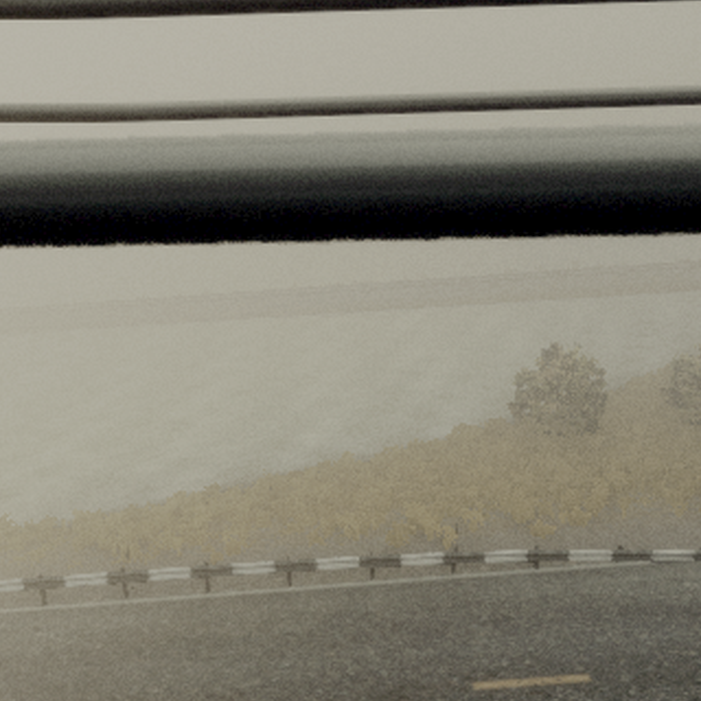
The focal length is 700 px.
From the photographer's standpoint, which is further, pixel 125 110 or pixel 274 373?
pixel 274 373

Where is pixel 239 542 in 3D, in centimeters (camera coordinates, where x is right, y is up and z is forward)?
(-306, -514, 1922)

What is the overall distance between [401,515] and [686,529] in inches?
294

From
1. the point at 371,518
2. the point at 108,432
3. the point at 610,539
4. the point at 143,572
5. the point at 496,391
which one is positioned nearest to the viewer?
the point at 143,572

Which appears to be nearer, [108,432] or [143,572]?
[143,572]

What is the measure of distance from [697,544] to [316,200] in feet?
68.4

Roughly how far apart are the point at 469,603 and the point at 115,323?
34634mm

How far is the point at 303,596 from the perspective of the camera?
55.7 feet

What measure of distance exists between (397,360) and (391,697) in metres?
22.9

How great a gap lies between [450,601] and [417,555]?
1.24 metres

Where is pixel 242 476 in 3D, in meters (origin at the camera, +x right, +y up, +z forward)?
(-3.78, -4.24, 24.10)

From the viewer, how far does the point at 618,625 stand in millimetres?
15577

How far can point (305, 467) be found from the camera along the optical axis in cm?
2351

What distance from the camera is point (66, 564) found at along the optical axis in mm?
18979

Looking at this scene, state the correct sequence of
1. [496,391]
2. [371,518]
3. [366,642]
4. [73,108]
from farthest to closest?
[496,391]
[371,518]
[366,642]
[73,108]

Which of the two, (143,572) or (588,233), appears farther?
(143,572)

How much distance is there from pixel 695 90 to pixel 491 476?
21.0m

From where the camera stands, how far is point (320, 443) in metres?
26.6

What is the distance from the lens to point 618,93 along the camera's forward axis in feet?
9.65
